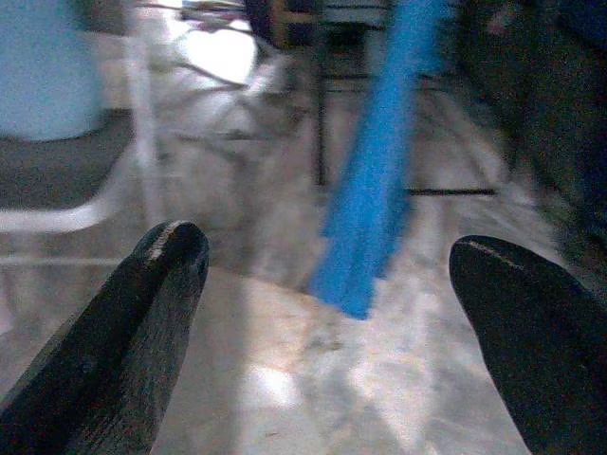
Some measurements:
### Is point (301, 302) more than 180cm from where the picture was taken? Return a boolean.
False

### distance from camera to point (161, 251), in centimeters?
It's roughly 8.0cm from the lens.

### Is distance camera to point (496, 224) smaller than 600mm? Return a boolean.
False

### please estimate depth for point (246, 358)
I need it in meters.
Depth: 0.857m.

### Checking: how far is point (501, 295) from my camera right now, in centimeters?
Roughly 8.1cm from the viewpoint.

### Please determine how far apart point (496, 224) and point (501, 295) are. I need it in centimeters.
roughly 116.1cm

